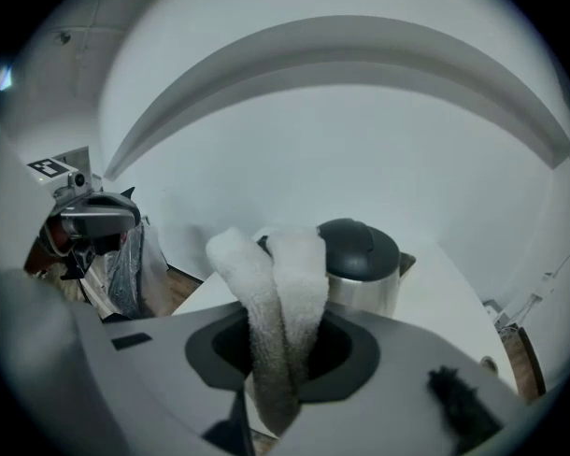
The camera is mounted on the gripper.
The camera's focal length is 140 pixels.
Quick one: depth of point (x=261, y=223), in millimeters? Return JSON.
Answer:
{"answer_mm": 683}
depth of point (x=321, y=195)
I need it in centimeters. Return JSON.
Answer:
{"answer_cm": 51.5}
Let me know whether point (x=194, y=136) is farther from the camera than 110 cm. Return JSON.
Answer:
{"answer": false}
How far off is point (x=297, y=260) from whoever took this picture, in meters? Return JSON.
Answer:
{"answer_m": 0.074}
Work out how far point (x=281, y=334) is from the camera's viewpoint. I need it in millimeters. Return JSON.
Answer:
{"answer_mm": 71}
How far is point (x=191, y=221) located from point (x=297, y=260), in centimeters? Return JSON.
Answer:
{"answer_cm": 108.5}
